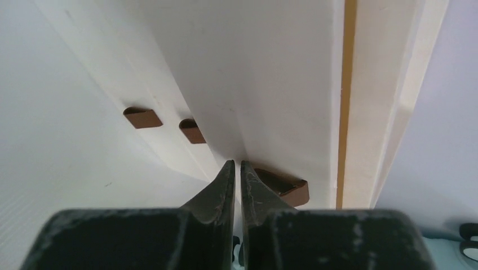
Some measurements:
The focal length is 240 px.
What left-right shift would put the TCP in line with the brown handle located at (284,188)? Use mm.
right by 28 mm

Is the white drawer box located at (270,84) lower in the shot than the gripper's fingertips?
no

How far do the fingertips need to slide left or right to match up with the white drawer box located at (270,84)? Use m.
right by 0.015 m

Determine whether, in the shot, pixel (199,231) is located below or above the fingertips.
below

